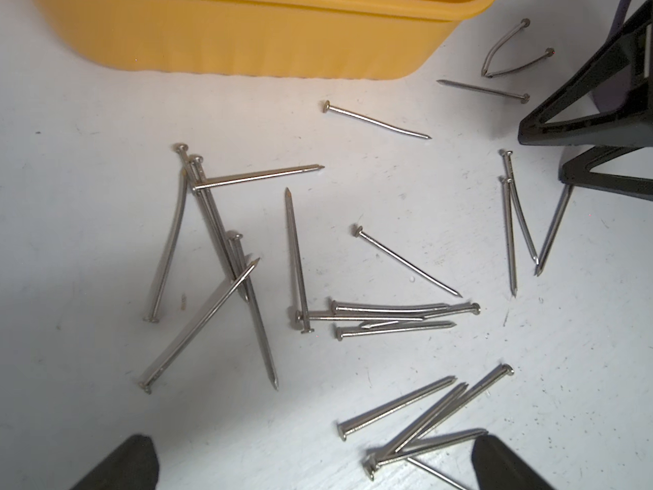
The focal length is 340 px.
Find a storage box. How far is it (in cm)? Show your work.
Pixel: (247, 37)
Edges: (45, 18), (469, 18)
Apparent size = 469 - 45 = 424 px
Actual size ≈ 19.8 cm
Distance = focal length × actual size / apparent size = 340 × 19.8 / 424 = 15.9 cm
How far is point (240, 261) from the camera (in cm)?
17.3
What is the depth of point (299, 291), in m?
0.18
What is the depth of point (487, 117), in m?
0.24
